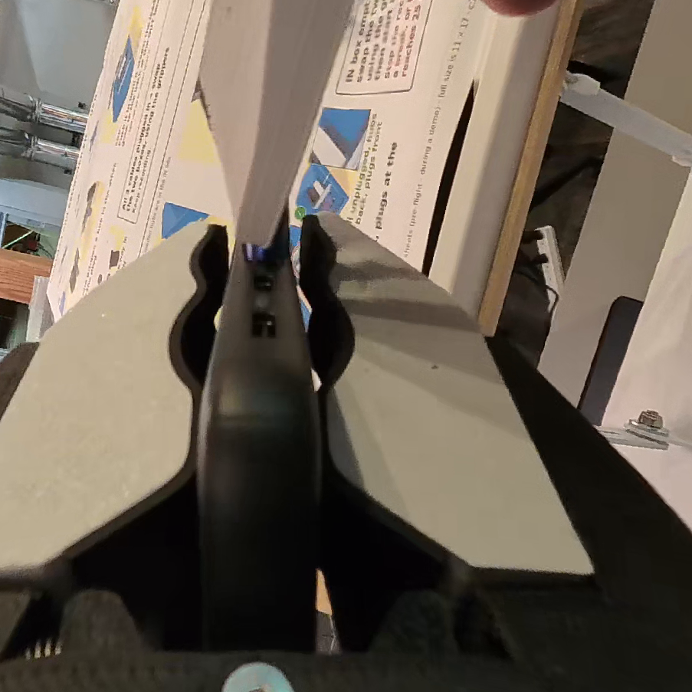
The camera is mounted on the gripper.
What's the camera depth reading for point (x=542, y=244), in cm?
Around 157.0cm.
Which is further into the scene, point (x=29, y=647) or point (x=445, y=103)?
Point (x=445, y=103).
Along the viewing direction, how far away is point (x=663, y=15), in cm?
Around 43.4cm.
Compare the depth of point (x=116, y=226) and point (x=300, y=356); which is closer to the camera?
Point (x=300, y=356).
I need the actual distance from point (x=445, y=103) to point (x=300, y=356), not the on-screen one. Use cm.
Around 18.4cm.
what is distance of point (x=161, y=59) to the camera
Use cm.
Around 34.7cm.
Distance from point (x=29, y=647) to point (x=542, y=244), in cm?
Around 161.6cm.
